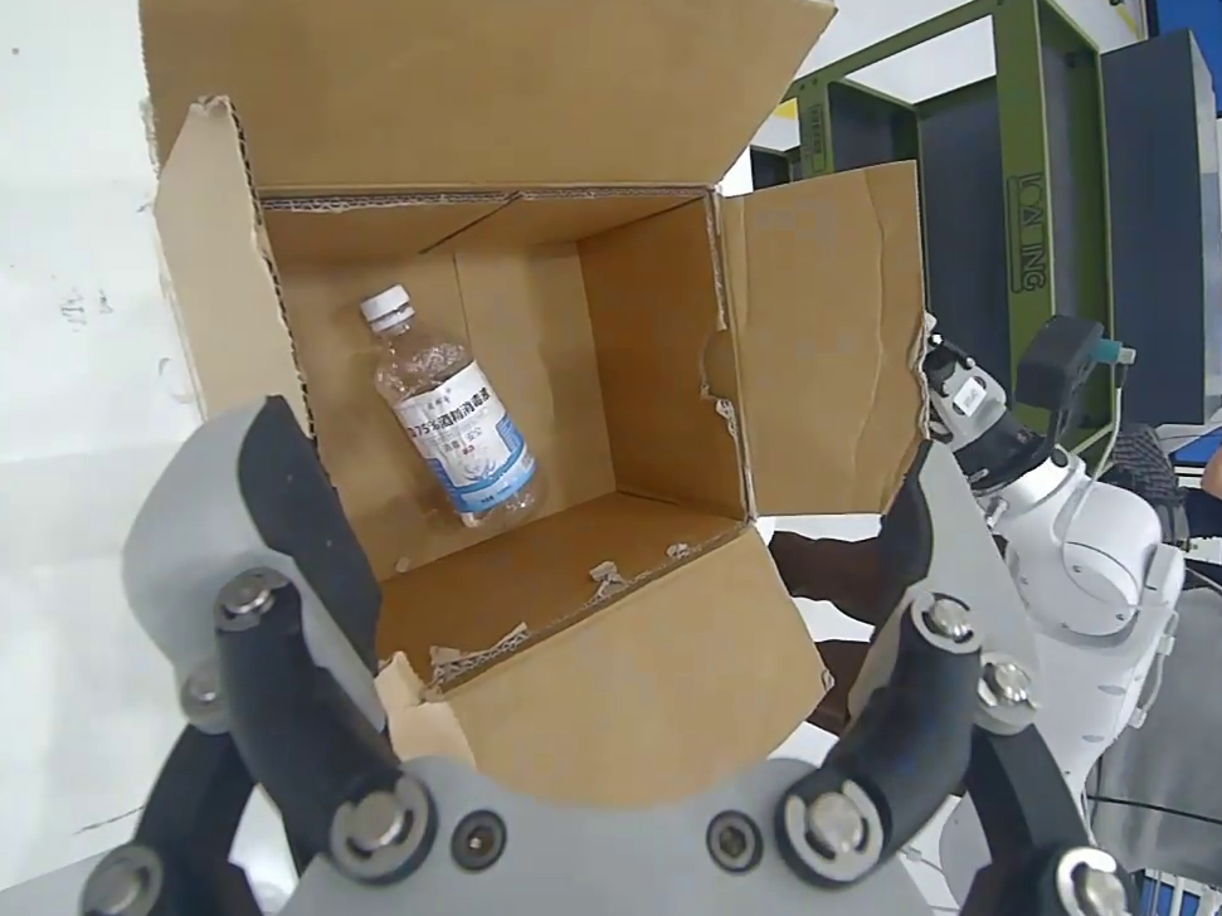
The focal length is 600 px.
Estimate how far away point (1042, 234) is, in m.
0.793
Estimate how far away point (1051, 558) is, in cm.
43.5
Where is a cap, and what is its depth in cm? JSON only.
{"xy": [397, 298], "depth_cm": 34.0}
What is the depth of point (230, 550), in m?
0.086
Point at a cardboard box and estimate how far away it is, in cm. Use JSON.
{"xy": [497, 113], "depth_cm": 25.6}
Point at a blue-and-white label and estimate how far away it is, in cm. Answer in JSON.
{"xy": [463, 432], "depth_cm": 34.0}
